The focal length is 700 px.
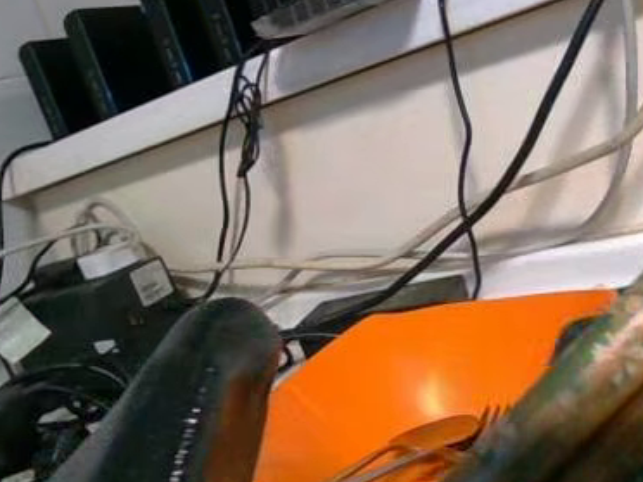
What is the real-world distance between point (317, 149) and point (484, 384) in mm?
268

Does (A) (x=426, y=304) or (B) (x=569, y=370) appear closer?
(B) (x=569, y=370)

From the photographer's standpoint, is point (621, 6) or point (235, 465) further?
point (621, 6)

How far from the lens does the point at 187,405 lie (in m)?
0.07

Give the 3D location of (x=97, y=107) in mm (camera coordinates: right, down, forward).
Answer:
(-219, -130, 703)

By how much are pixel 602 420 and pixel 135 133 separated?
62.7 centimetres

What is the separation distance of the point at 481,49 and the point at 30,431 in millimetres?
406

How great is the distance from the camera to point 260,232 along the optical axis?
627mm

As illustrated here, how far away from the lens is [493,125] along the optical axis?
18.80 inches

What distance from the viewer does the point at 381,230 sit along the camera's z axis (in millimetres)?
555

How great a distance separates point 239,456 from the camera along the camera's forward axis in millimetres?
77

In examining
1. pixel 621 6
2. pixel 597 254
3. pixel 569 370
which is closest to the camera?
pixel 569 370

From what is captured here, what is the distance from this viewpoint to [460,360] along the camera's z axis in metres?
0.37

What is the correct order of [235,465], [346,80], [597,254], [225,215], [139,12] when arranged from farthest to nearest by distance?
[139,12] > [225,215] > [346,80] > [597,254] > [235,465]

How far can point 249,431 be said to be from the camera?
0.08m

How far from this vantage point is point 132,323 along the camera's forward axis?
604 millimetres

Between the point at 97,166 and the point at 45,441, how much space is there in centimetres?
29.0

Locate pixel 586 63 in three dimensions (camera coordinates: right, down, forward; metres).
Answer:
(0.168, -0.113, 0.435)

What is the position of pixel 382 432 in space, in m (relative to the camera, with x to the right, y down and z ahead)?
(0.033, 0.102, 0.364)

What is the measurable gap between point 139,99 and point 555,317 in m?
0.50

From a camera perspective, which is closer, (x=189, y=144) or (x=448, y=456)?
(x=448, y=456)

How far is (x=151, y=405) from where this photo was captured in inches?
2.79

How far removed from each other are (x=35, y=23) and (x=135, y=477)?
900 mm
